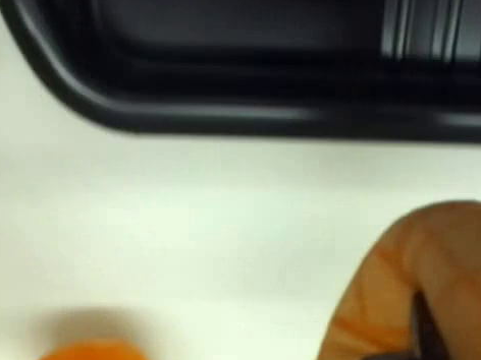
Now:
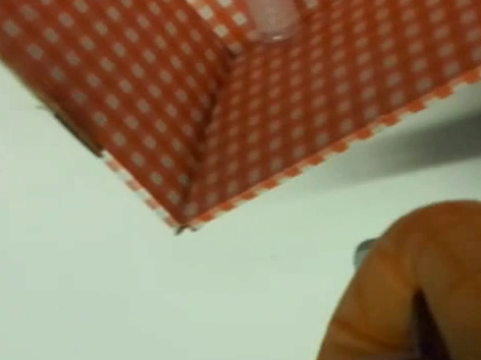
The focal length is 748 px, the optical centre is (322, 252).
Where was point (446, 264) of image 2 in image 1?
moved
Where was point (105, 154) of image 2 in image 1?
out of view
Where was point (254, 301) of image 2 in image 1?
out of view
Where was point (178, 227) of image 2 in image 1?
out of view
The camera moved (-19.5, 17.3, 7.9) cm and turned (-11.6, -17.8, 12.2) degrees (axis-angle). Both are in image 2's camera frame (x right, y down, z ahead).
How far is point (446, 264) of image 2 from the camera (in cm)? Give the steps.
In image 1: it moved, so can't triangulate
Depth by eye ~ 15.5 cm
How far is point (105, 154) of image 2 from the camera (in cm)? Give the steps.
In image 1: out of view, so can't triangulate
Depth by eye ~ 28.6 cm
